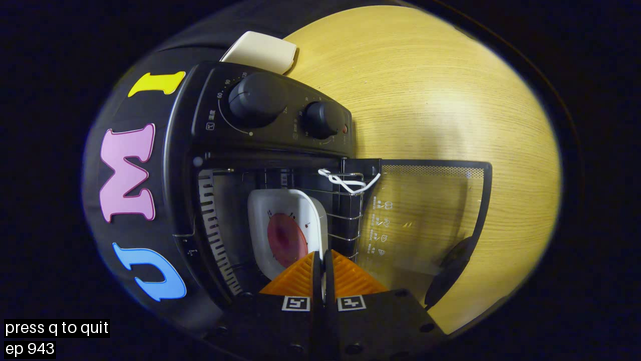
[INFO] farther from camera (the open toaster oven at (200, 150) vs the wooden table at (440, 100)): wooden table
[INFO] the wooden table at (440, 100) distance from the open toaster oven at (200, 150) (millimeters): 244
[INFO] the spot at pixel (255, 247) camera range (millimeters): 225
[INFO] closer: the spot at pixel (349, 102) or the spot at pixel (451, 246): spot at pixel (451, 246)
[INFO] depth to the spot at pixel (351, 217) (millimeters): 174
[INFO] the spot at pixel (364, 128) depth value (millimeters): 208
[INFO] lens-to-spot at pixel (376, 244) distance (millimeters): 203
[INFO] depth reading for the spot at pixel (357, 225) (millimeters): 179
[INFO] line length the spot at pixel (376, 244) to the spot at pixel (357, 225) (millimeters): 58
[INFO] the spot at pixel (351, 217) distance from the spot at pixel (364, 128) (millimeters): 136
